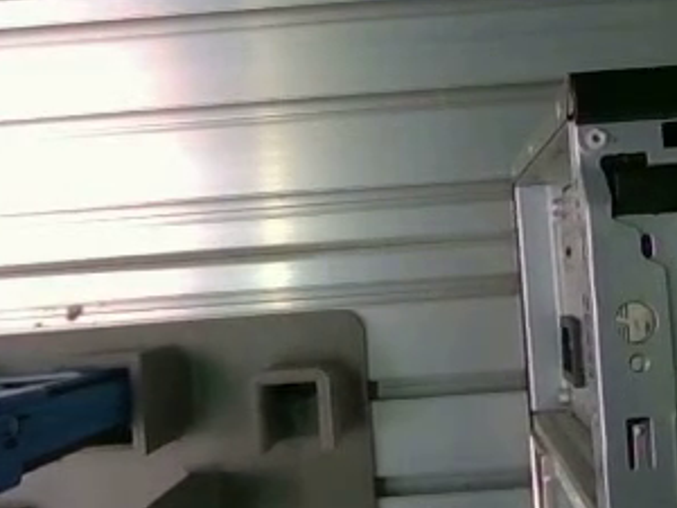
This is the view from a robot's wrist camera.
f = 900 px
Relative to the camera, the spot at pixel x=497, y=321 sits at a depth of 367 millimeters.
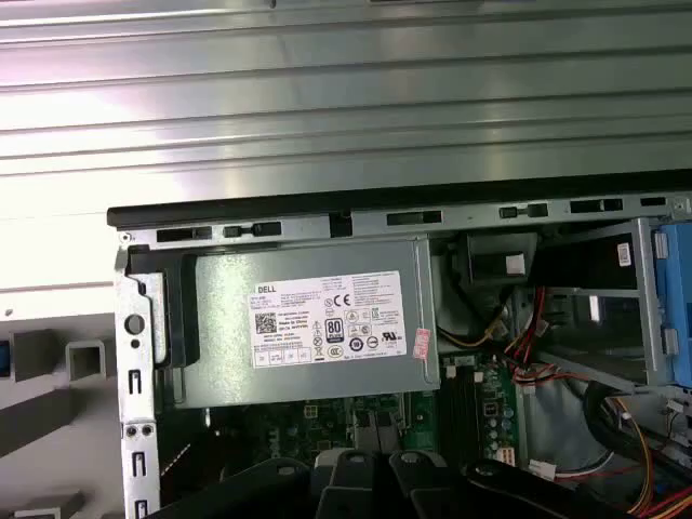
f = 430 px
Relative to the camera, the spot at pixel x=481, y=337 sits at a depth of 313 millimeters.
